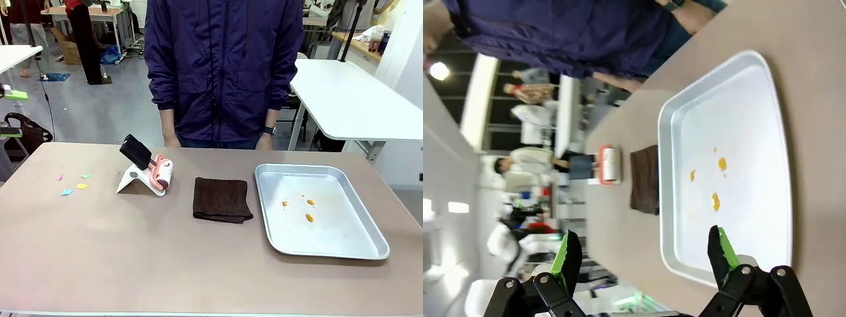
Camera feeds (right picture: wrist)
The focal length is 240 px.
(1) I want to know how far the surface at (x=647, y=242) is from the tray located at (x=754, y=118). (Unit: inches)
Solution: 16.5 inches
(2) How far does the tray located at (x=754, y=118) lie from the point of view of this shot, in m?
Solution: 0.326 metres
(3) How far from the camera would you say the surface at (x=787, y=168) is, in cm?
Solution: 26.5 centimetres
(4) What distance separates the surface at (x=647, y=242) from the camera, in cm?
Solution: 60.8 centimetres
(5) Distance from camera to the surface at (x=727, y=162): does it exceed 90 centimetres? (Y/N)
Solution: N
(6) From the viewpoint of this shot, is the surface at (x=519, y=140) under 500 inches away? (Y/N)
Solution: Y
